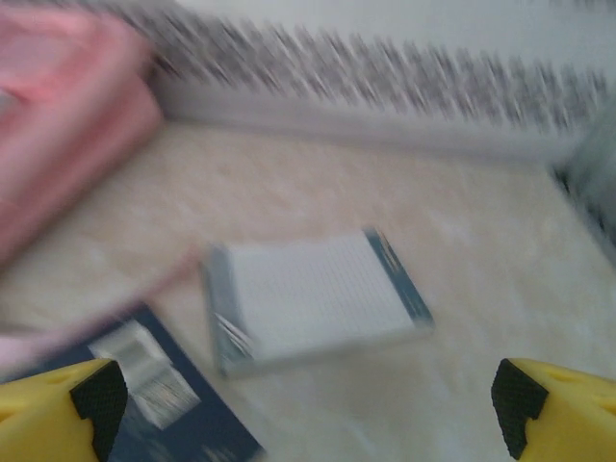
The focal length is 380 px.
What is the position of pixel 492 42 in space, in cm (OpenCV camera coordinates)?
(19.9, -20.8, 40.4)

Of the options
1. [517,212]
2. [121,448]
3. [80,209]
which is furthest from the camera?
[517,212]

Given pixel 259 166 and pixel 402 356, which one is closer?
pixel 402 356

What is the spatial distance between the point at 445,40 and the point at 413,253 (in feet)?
0.81

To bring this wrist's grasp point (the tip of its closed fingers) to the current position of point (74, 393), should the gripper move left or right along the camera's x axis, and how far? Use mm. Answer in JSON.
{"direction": "left", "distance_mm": 48}

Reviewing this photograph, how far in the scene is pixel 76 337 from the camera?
0.23m

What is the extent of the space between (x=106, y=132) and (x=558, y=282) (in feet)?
1.35

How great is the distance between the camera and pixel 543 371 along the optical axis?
81 millimetres

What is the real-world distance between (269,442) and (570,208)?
0.39 metres

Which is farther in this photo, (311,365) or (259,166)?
(259,166)

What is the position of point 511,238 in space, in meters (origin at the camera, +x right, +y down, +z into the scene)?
(0.193, 0.003, 0.357)

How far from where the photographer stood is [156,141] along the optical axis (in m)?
0.41

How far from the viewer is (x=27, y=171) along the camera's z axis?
25.4 centimetres

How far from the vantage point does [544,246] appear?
35.3 centimetres

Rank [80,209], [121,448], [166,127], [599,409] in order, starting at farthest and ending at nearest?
1. [166,127]
2. [80,209]
3. [121,448]
4. [599,409]

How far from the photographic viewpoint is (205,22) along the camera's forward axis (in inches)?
16.06

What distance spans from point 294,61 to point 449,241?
26.4 centimetres

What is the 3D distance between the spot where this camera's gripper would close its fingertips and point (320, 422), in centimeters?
14.3

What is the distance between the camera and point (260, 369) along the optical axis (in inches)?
9.19

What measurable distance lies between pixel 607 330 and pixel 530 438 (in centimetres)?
28.0

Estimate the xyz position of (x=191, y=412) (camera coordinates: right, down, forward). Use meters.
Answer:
(-0.064, 0.096, 0.204)

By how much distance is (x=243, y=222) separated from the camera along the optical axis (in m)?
0.33

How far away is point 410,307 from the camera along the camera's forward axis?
0.27 m

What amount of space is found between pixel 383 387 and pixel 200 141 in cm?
31.7

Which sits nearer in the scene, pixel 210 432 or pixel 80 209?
pixel 210 432

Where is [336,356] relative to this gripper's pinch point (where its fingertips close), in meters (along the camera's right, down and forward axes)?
(0.018, 0.044, 0.154)

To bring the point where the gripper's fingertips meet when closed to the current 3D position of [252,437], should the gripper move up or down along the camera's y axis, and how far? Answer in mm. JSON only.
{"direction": "down", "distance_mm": 69}
